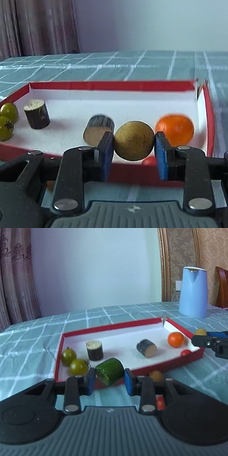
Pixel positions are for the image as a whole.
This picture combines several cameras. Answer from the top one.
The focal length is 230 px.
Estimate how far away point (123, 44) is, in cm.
135.4
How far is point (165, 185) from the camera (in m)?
0.20
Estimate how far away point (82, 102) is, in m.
0.39
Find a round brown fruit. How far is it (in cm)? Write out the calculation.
Location: (133, 140)
Endpoints: (134, 120), (134, 161)
Span in the image = 161 - 120 = 41 px
True span: about 2.4 cm
Depth = focal length * true span / span in the image = 230 * 2.4 / 41 = 13.5 cm
